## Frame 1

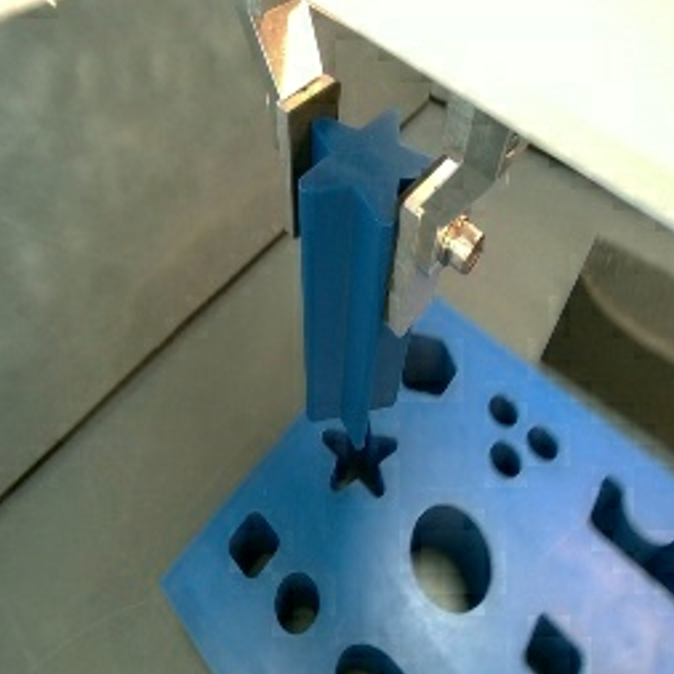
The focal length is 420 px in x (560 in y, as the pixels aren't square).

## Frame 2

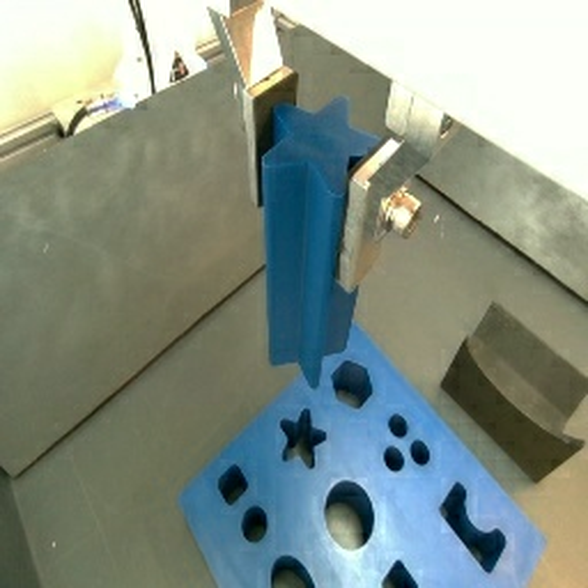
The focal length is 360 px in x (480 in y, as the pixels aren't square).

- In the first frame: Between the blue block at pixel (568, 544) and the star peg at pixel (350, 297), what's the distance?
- As the crow flies, the blue block at pixel (568, 544) to the star peg at pixel (350, 297) is 7 inches.
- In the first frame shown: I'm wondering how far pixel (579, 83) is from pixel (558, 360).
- Pixel (558, 360) and pixel (579, 83) are 12 inches apart.
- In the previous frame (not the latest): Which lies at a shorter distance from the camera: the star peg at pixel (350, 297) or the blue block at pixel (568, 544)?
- Between the star peg at pixel (350, 297) and the blue block at pixel (568, 544), the one closer to the camera is the star peg.
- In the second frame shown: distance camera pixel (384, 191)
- The estimated depth of pixel (384, 191) from the camera is 4 inches.
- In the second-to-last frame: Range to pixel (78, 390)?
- The distance between the camera and pixel (78, 390) comes out to 12 inches.
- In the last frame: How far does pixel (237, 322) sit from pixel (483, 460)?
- The actual distance between pixel (483, 460) and pixel (237, 322) is close to 12 inches.
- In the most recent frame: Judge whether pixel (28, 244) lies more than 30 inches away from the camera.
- No
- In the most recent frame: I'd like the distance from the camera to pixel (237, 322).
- The distance between the camera and pixel (237, 322) comes out to 19 inches.
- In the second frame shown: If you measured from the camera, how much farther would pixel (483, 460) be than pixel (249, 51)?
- Pixel (483, 460) is more remote from the camera than pixel (249, 51) by 10 inches.
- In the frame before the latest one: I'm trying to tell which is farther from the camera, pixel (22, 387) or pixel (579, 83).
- Of pixel (22, 387) and pixel (579, 83), the one farther from the camera is pixel (22, 387).
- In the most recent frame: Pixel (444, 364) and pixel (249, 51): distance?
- The segment joining pixel (444, 364) and pixel (249, 51) has a length of 16 inches.
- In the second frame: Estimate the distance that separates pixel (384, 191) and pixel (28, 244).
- The direct distance between pixel (384, 191) and pixel (28, 244) works out to 15 inches.
